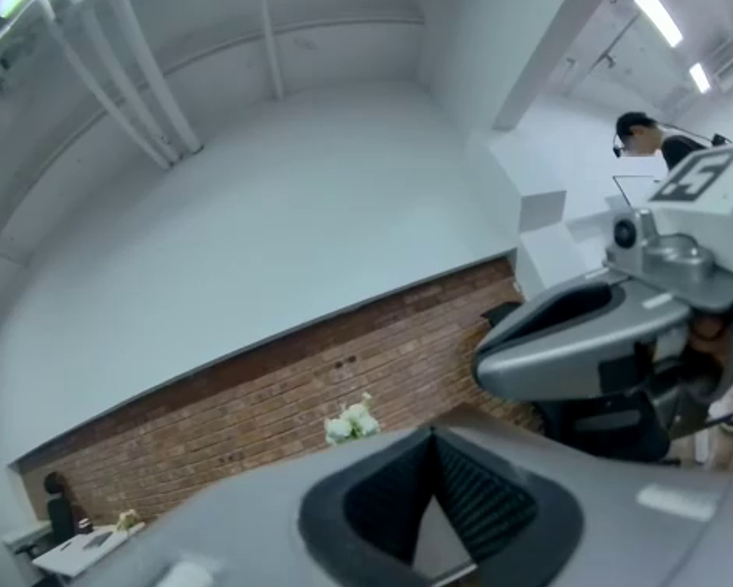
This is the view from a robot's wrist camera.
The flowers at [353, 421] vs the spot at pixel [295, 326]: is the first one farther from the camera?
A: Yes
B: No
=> B: No
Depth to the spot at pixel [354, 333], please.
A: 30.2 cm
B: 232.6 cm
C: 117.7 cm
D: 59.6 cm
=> C: 117.7 cm
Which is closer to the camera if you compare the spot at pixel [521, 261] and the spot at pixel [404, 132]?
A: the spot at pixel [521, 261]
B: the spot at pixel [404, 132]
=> A: the spot at pixel [521, 261]
